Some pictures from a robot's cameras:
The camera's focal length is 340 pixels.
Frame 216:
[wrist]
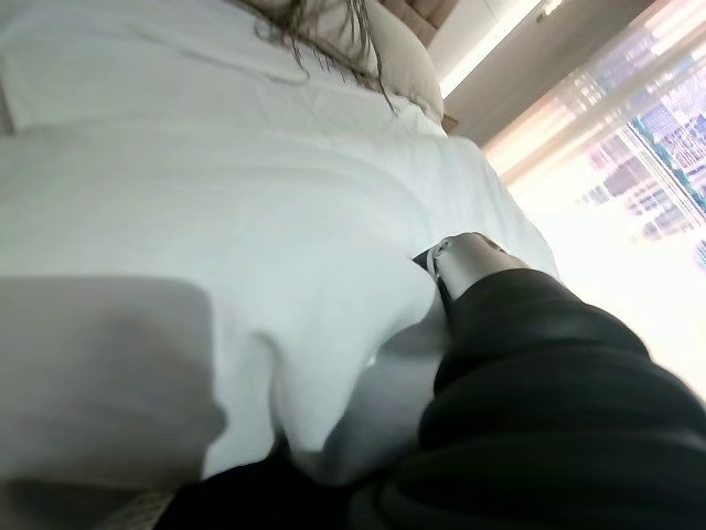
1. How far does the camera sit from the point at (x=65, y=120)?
In this image, the depth of the point at (x=65, y=120) is roughly 38.6 centimeters.
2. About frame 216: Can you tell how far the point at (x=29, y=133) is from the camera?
Seen from the camera, the point at (x=29, y=133) lies at a depth of 35.3 centimeters.
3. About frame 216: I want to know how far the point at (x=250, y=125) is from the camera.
From where the picture was taken, the point at (x=250, y=125) is about 63.0 centimeters away.
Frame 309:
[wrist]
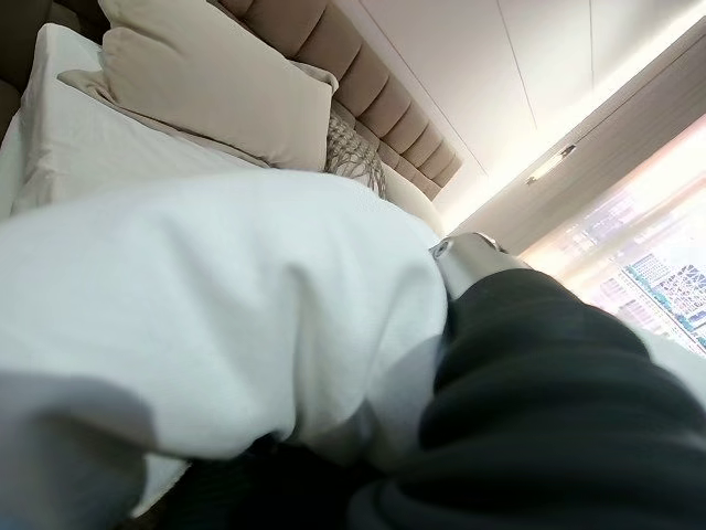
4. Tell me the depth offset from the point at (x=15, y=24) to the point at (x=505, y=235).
The depth of the point at (x=505, y=235) exceeds that of the point at (x=15, y=24) by 203.5 centimeters.
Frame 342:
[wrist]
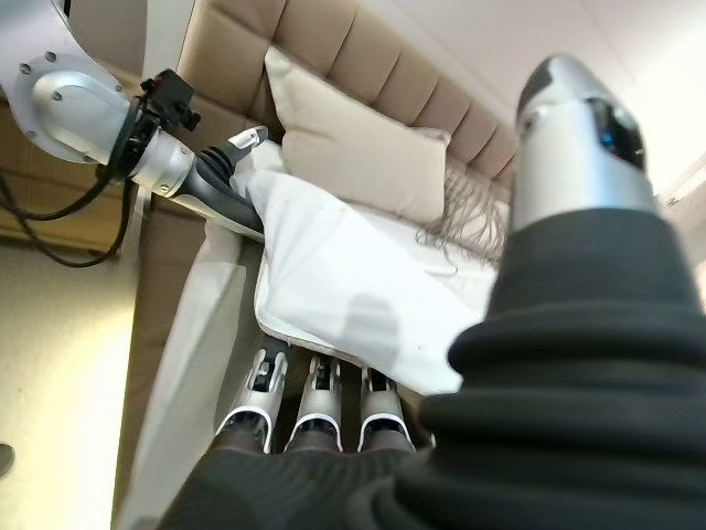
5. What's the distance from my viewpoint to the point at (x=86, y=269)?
The photo places the point at (x=86, y=269) at a depth of 76.5 centimeters.
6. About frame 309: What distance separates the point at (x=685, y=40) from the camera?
Along the camera's viewing axis, the point at (x=685, y=40) is 171.2 centimeters out.
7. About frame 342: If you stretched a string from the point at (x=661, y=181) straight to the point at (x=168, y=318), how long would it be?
Measured point to point, the point at (x=661, y=181) and the point at (x=168, y=318) are 250.7 centimeters apart.
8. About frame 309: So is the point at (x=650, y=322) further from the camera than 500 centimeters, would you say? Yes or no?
no
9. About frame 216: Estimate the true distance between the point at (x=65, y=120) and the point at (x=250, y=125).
The segment joining the point at (x=65, y=120) and the point at (x=250, y=125) has a length of 29.7 centimeters.
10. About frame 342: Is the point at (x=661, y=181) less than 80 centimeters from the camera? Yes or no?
no
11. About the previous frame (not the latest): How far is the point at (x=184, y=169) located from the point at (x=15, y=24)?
From the point at (x=184, y=169) to the point at (x=15, y=24) it is 48.2 centimeters.
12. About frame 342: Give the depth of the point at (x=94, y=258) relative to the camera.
The photo places the point at (x=94, y=258) at a depth of 79.0 centimeters.
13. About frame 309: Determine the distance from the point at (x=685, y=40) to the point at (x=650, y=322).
The real-world distance between the point at (x=685, y=40) and the point at (x=650, y=322) is approximately 166.4 centimeters.
